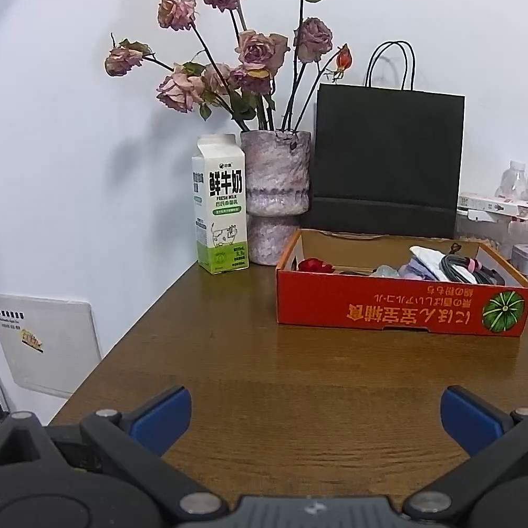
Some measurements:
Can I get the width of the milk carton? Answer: 3.5 inches
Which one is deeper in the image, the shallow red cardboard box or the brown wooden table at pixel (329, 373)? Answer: the shallow red cardboard box
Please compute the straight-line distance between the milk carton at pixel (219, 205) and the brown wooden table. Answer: 14.3 inches
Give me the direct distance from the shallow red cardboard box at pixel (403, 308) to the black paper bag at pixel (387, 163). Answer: 11.4 inches
